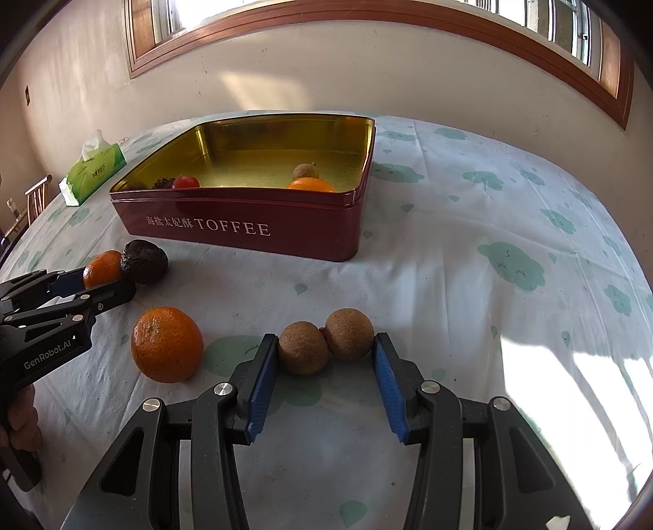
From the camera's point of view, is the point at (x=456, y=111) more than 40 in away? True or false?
false

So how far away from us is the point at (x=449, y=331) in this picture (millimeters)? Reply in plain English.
The camera is separated from the point at (x=449, y=331) by 128 mm.

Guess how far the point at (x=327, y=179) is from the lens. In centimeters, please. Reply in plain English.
The distance between the lens and the point at (x=327, y=179) is 23.3 cm.

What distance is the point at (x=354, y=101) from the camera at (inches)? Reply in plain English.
Seen from the camera, the point at (x=354, y=101) lies at a depth of 19.0 in.

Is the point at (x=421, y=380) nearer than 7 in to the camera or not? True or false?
true

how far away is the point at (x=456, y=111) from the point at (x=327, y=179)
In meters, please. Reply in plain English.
The direct distance between the point at (x=327, y=179) and the point at (x=456, y=111) works out to 0.446 m.

